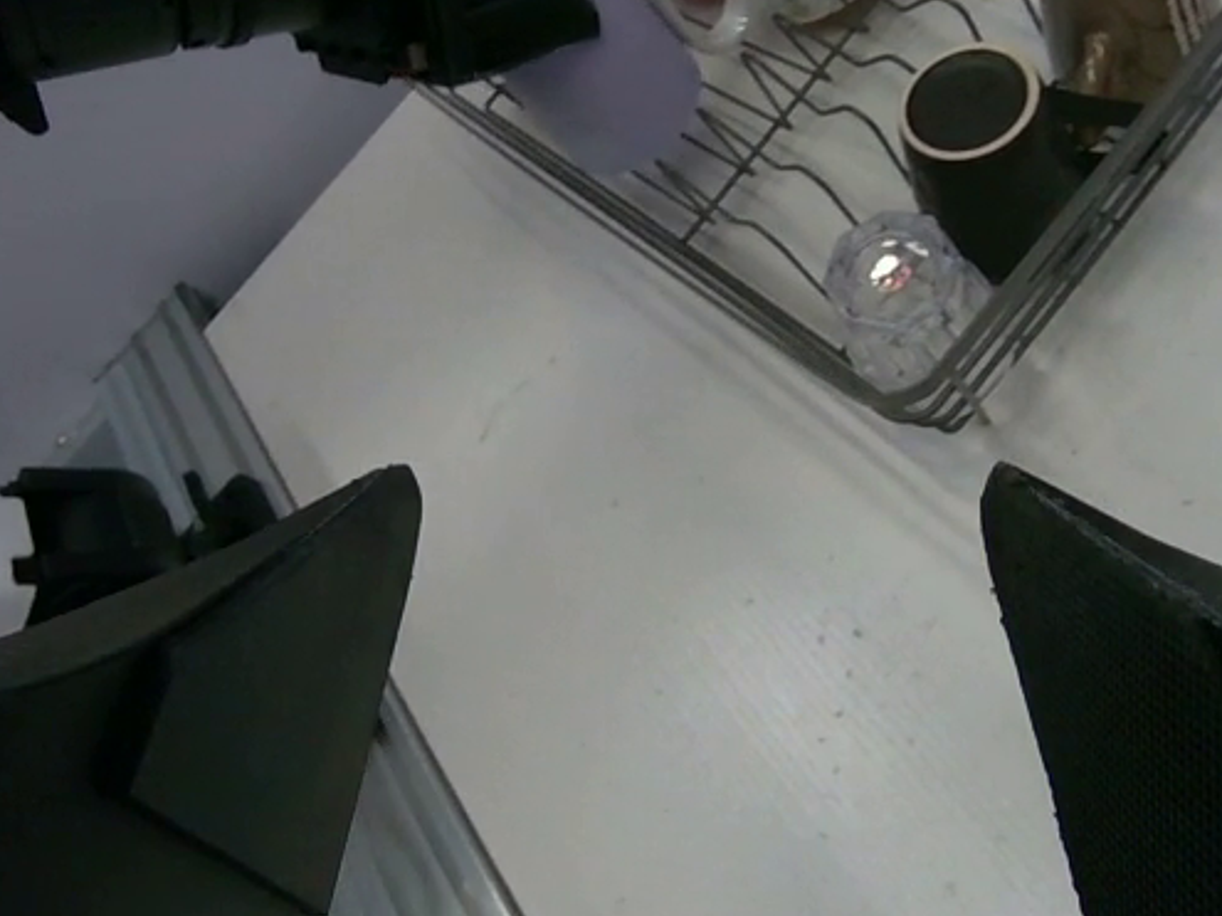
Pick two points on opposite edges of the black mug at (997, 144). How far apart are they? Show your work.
Real size ≈ 5.7 cm
Opposite edges: (925, 209), (1051, 97)
Apparent size = √((1051 − 925)² + (209 − 97)²) = 169 px
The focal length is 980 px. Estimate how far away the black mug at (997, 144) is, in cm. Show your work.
Distance from the camera = focal length × real size / apparent size = 980 × 5.7 / 169 = 33.1 cm
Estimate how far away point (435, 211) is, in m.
0.604
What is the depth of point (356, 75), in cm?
35.4
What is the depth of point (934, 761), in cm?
35.5
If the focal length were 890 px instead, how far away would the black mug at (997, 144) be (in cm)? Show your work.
Distance from the camera = focal length × real size / apparent size = 890 × 5.7 / 169 = 30.0 cm
